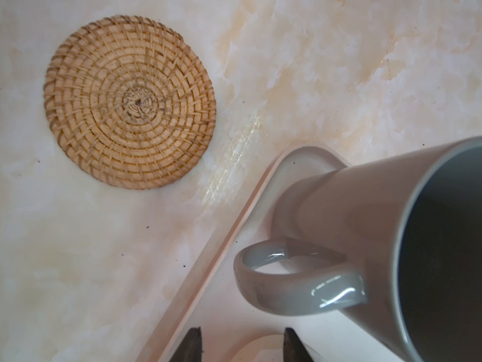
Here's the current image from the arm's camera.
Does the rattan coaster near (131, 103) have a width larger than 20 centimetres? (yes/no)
No.

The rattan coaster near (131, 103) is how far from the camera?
6.2 inches.

